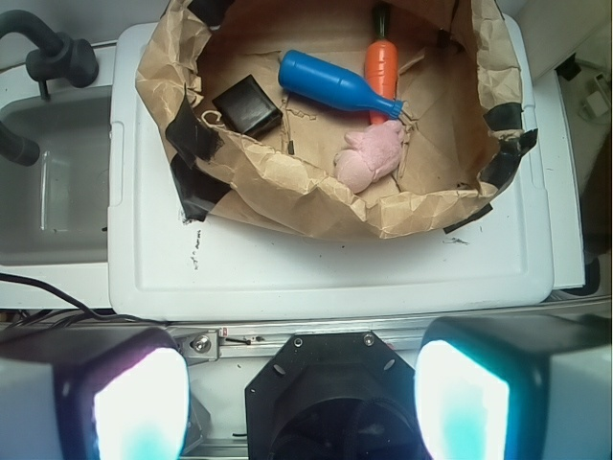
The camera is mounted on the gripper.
distance between point 310,319 and point 417,143 (inches) = 7.6
point 411,168 z-depth (inches) = 11.5
point 309,124 z distance from camera (inches) = 11.7
point 245,68 to point 309,124 straight line (inches) = 3.3
point 310,319 distance to camera (inches) = 11.8
point 285,241 distance from lens (inches) = 11.8
